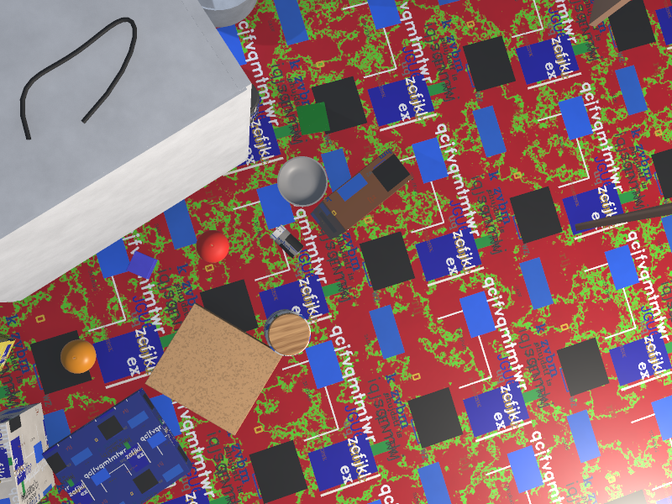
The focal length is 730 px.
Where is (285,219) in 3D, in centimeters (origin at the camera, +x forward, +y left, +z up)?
(143.0, 9.9, 6.3)

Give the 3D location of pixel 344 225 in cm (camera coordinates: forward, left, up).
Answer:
(122.0, -1.5, 4.4)

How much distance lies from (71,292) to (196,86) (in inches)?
24.93

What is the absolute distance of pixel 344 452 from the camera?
4.666ft

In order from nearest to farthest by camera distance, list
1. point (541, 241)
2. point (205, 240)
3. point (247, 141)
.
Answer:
point (247, 141), point (205, 240), point (541, 241)

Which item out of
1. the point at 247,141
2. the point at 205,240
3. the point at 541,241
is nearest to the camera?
the point at 247,141

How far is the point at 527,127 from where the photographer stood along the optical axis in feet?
4.929

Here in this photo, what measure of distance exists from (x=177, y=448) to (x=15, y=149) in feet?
2.240

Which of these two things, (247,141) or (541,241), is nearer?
(247,141)

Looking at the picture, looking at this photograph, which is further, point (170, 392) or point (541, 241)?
point (541, 241)

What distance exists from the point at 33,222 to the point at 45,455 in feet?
1.948

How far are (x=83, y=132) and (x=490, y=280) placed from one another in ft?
2.882

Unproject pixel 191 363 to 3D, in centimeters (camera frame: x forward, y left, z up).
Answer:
(133.9, 26.6, -20.4)

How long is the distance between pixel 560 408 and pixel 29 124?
1.125 metres

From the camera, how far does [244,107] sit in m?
1.000

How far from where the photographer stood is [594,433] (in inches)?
58.60

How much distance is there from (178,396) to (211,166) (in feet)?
1.386

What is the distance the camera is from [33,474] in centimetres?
123.9

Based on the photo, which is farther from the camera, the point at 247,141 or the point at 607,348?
the point at 607,348

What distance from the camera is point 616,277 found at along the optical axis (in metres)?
1.511

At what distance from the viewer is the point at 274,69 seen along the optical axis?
1.442 meters

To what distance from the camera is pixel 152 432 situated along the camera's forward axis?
1.325 m

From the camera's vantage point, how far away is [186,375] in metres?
1.337
